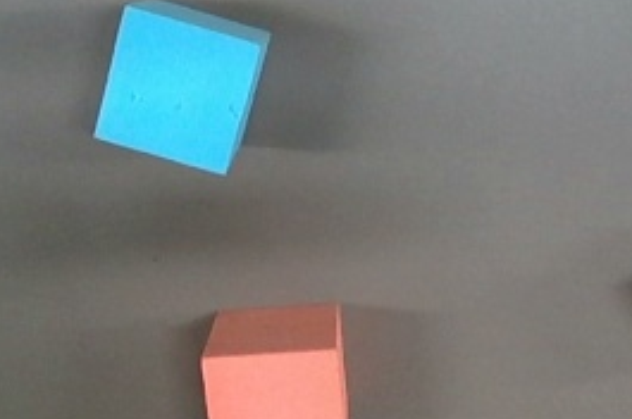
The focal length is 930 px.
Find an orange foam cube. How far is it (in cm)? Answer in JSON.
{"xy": [273, 386], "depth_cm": 41.6}
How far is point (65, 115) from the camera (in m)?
0.451
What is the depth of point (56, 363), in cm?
47.6
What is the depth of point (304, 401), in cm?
41.7
